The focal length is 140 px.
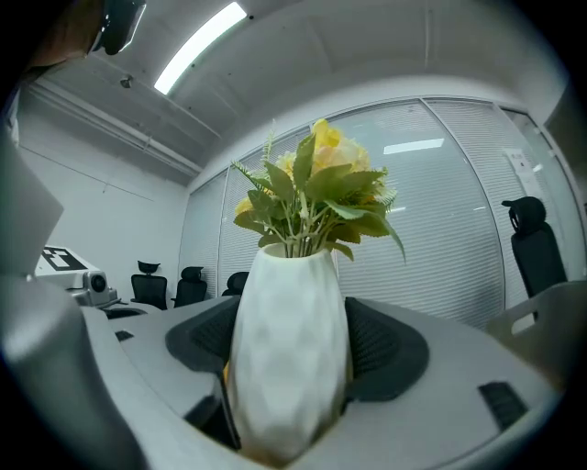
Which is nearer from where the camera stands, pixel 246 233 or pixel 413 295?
pixel 413 295

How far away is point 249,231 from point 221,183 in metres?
0.896

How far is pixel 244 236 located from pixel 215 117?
2.336m

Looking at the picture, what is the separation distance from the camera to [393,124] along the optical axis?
0.774 metres

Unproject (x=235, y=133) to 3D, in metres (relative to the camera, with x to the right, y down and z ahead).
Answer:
(-0.916, -1.506, 1.761)

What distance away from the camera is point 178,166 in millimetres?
1723

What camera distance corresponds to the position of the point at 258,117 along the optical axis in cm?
160.4

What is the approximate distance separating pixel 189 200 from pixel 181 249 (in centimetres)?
80.7

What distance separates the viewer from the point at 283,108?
4.555ft

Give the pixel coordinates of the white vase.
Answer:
(288, 348)

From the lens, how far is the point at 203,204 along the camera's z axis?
5.383 feet

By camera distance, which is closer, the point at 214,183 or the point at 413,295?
the point at 413,295

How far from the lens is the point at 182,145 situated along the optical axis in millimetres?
1884

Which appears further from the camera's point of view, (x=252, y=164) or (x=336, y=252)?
(x=252, y=164)

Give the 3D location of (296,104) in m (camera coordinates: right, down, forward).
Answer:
(0.018, -1.530, 1.310)

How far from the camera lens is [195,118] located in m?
1.328

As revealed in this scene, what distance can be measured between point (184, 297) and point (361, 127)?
90.74 inches

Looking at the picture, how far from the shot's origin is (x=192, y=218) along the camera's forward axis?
67.76 inches
